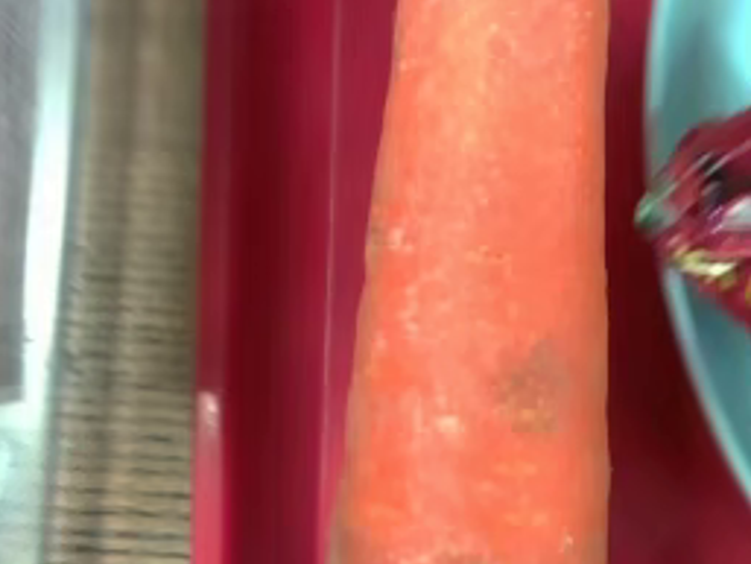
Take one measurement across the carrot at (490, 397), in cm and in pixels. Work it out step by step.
Actual size ≈ 2.4 cm
Edges: (352, 393), (603, 401)
Size in pixels = √((603 − 352)² + (401 − 393)²) = 251 px
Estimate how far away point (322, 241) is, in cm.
13.5
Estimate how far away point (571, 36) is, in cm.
9.7
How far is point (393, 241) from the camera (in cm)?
9.4
